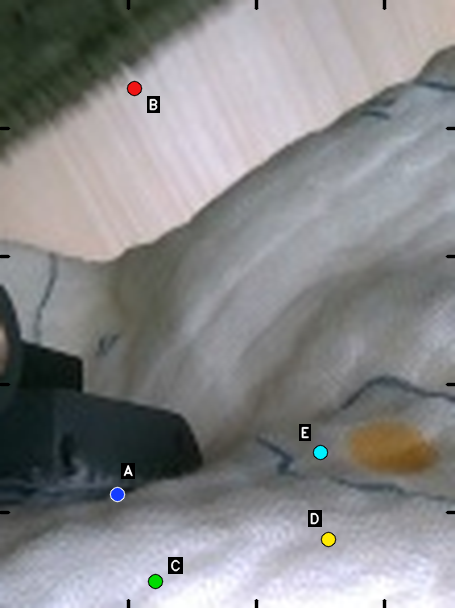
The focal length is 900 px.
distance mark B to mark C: 24 cm
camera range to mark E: 10 cm
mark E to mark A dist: 2 cm
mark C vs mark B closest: mark C
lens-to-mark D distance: 8 cm
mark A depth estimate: 9 cm
